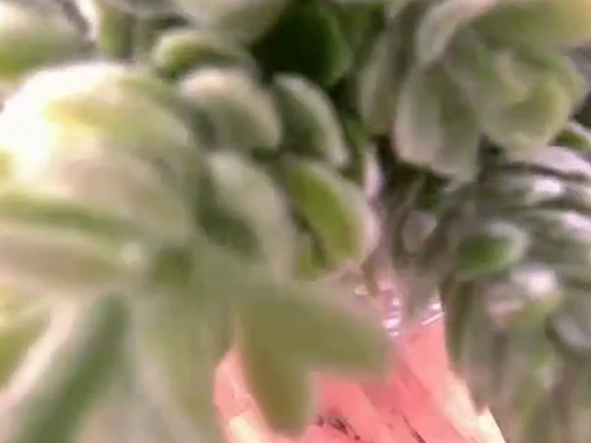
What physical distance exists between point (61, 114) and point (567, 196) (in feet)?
0.284

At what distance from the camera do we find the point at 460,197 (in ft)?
0.291

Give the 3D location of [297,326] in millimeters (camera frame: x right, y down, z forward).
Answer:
(0, 16, 70)

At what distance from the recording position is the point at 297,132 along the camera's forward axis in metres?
0.073

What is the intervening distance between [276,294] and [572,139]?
68 millimetres

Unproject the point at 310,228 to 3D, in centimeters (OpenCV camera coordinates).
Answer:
(0.2, 0.1, 7.4)

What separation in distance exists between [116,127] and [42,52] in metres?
0.026

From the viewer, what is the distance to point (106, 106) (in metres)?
0.062

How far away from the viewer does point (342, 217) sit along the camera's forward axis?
0.074 metres

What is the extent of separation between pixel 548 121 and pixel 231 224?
5.5 cm

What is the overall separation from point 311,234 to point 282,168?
0.012m

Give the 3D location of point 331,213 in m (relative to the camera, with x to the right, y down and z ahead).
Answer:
(0.006, -0.001, 0.074)

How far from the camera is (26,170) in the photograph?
0.057 m

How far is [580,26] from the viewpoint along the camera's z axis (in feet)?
0.228

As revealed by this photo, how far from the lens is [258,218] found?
0.221 ft

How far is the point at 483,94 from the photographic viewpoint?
7.6cm

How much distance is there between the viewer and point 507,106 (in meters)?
0.076
